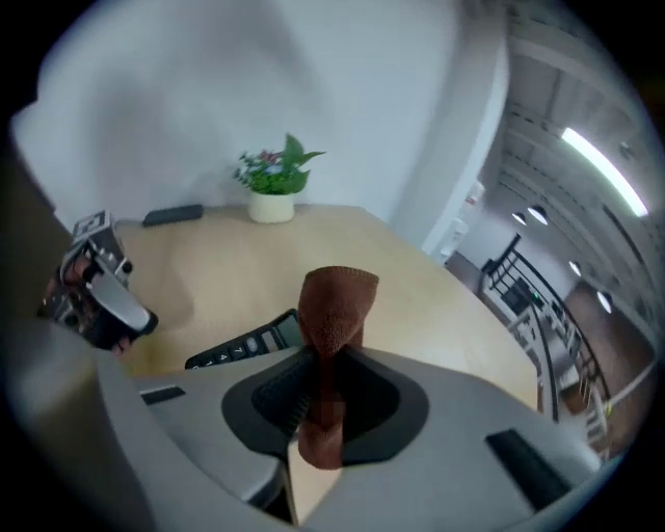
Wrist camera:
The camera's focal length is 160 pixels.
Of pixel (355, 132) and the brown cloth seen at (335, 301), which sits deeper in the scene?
pixel (355, 132)
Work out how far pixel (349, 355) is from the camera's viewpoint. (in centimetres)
8.4
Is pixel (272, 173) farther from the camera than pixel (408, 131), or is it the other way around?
pixel (408, 131)
